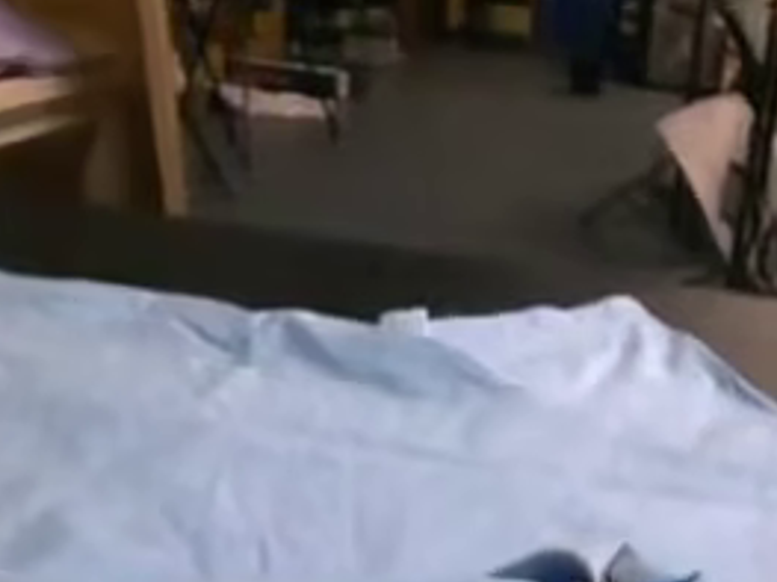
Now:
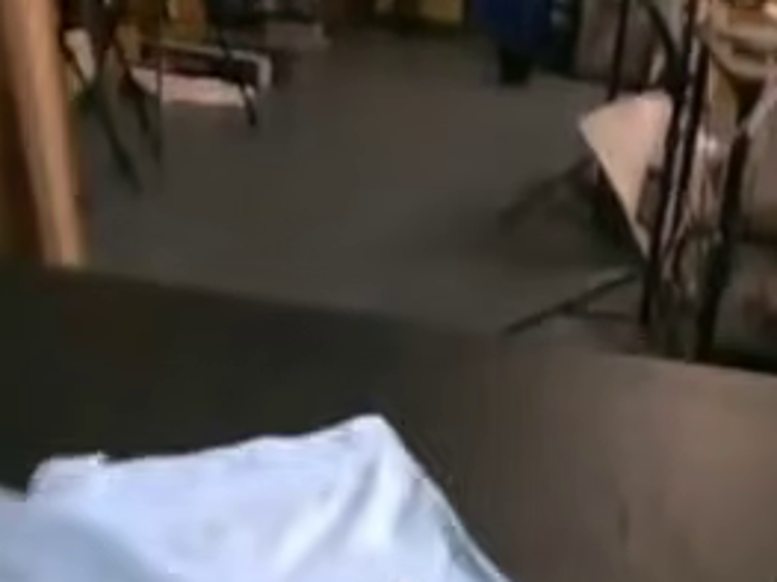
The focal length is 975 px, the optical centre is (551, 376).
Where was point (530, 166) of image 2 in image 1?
[604, 172]
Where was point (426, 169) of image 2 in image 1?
[504, 175]
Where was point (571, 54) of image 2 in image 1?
[642, 63]
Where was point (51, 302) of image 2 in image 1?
[214, 249]
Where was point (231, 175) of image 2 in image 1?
[316, 183]
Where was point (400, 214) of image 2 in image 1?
[479, 218]
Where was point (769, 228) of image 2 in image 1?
out of view
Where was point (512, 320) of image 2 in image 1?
hidden
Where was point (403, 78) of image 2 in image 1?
[477, 89]
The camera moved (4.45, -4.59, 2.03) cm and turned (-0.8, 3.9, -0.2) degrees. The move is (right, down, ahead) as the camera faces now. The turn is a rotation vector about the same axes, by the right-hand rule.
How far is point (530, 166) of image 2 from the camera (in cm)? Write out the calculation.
Same point in image 1: (604, 172)
Lens distortion: small
With the camera's turn undone = (604, 172) rotated by (0.8, -3.9, 0.2) degrees = (538, 158)
Shift in x = 538 − 530 = 8 px, too small to triangulate
Depth ≈ 420.2 cm
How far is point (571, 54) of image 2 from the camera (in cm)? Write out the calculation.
Same point in image 1: (642, 63)
Lens distortion: small
With the camera's turn undone = (642, 63) rotated by (0.8, -3.9, 0.2) degrees = (577, 49)
Shift in x = 577 − 571 = 6 px, too small to triangulate
Depth ≈ 656.7 cm
